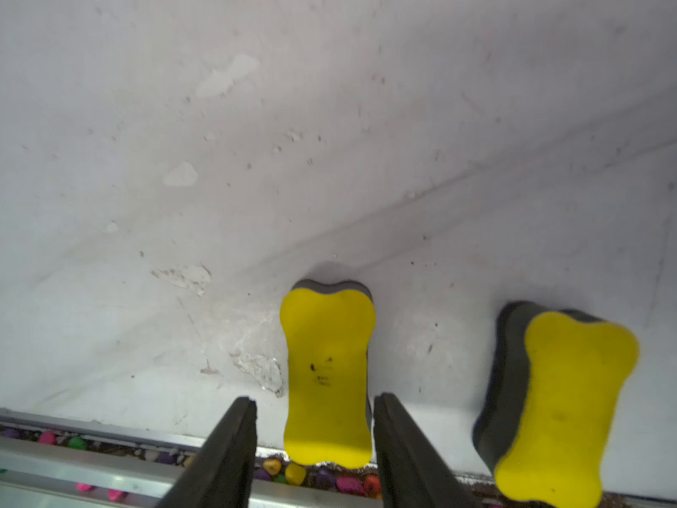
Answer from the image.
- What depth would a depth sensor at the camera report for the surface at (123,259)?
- 0.138 metres
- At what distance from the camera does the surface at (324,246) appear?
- 0.133 metres
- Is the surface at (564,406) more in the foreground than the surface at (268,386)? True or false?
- true
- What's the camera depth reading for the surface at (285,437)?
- 0.122 metres
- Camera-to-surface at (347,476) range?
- 0.154 metres
